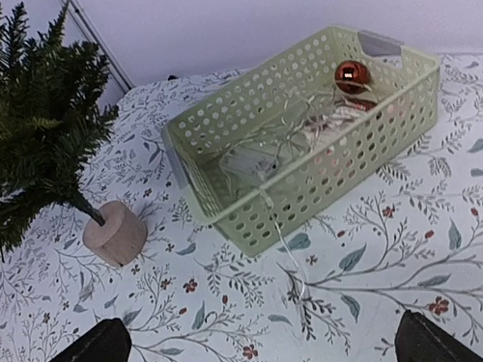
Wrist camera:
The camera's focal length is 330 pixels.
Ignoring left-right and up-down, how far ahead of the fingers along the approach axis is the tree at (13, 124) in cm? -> 14.3 centimeters.
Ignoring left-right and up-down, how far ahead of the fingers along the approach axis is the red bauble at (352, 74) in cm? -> 37.1 centimeters.
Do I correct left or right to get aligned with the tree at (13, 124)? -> Left.
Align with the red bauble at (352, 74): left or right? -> Right.
